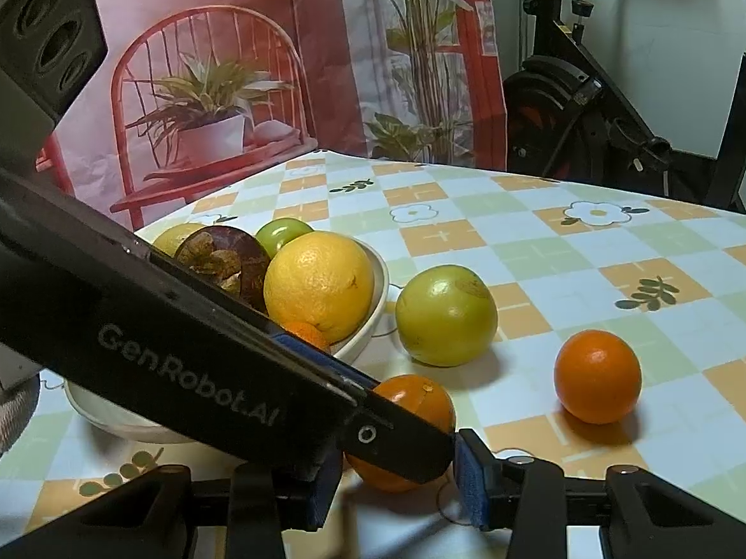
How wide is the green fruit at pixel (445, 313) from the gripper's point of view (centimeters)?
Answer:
Just about 4.5 cm.
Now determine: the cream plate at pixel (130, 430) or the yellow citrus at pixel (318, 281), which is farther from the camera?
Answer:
Farther: the yellow citrus
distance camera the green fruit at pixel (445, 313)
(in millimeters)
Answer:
About 202 mm.
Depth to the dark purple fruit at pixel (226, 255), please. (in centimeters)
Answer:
Roughly 22.9 cm from the viewpoint.
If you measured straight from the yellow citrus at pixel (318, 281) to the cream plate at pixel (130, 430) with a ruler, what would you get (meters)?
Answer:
Close to 0.109 m.
